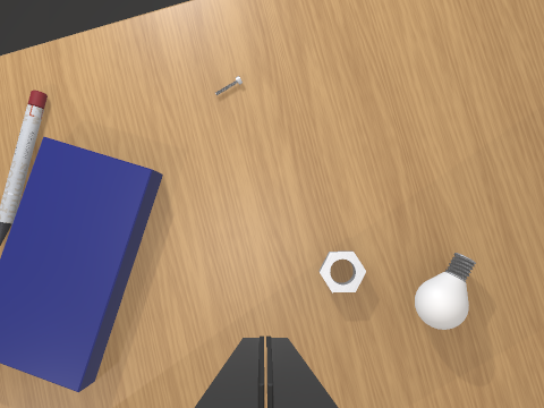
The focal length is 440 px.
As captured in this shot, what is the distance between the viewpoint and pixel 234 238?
0.306 metres

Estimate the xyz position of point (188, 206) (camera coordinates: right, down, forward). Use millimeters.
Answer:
(-58, 2, 310)

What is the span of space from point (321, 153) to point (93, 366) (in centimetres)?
20.8

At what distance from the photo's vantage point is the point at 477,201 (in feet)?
0.974

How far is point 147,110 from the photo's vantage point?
0.317 meters

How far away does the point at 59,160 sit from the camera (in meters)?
0.294

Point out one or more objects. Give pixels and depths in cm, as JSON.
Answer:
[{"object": "marker", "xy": [20, 163], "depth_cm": 31.0}, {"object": "bolt", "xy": [224, 88], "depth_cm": 31.1}, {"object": "bulb", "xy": [445, 295], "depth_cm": 26.5}, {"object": "box", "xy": [66, 264], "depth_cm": 28.8}, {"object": "nut", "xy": [349, 283], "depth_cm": 28.5}]

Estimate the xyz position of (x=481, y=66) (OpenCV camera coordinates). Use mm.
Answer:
(143, -94, 304)

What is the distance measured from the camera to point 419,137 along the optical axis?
303mm

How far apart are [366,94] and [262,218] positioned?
0.368ft

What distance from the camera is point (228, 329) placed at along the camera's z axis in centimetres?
30.1

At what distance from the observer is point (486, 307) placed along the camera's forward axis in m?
0.291

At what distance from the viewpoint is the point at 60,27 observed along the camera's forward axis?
121.1 centimetres

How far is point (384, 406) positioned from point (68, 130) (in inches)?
11.36
